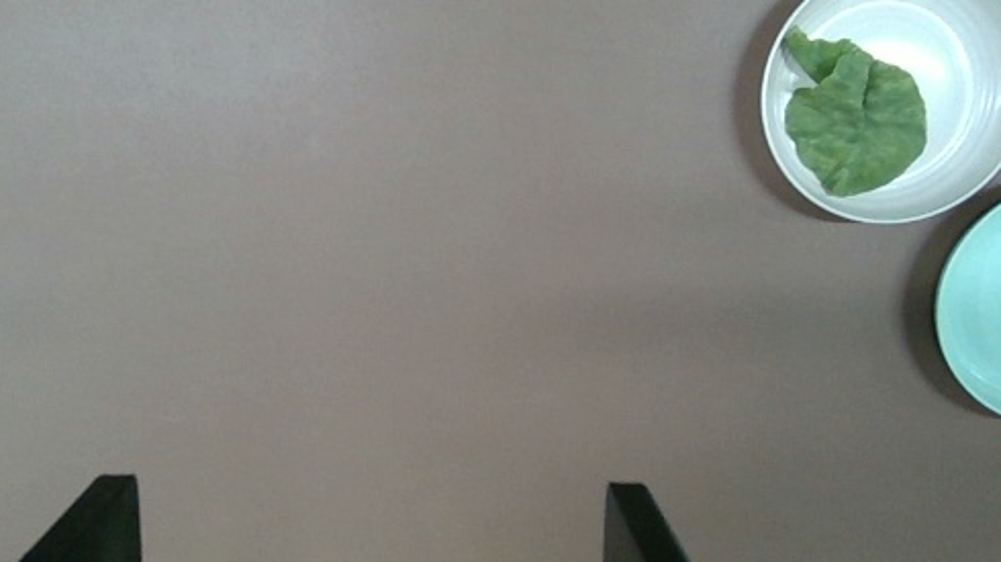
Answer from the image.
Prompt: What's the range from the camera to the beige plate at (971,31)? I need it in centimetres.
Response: 59

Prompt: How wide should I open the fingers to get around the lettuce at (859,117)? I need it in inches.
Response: 4

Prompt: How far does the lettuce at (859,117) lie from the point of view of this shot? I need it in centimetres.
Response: 60

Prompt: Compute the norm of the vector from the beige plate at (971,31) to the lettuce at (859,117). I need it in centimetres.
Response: 10

